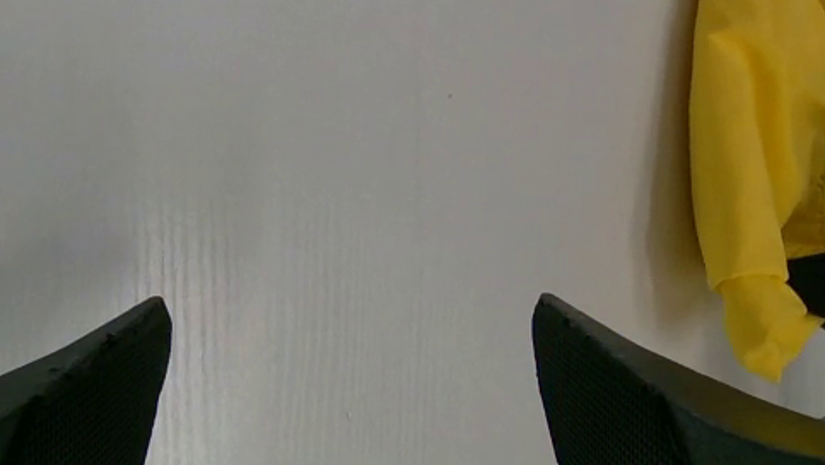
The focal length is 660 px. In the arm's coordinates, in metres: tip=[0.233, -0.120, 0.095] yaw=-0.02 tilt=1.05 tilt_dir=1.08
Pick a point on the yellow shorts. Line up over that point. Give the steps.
Yellow shorts: pixel (769, 137)
Where the gripper would land: (189, 289)
Gap right in the picture ≈ 0.365 m
Gap up in the picture ≈ 0.075 m
Picture right, in the arm's axes = (cos(yaw), sin(yaw)) = (cos(-0.02), sin(-0.02)) = (1.000, -0.020)
Picture up, in the arm's axes = (-sin(yaw), cos(yaw)) = (0.020, 1.000)
Move = gap right * picture right + gap up * picture up = 0.365 * (1.000, -0.020) + 0.075 * (0.020, 1.000) = (0.366, 0.068) m
Target = tip + move = (0.233, -0.120) + (0.366, 0.068) = (0.599, -0.052) m
Distance to move = sqrt(0.366^2 + 0.068^2) = 0.372 m
Lined up before the move (within 0.02 m)? 0.372 >= 0.02, so no
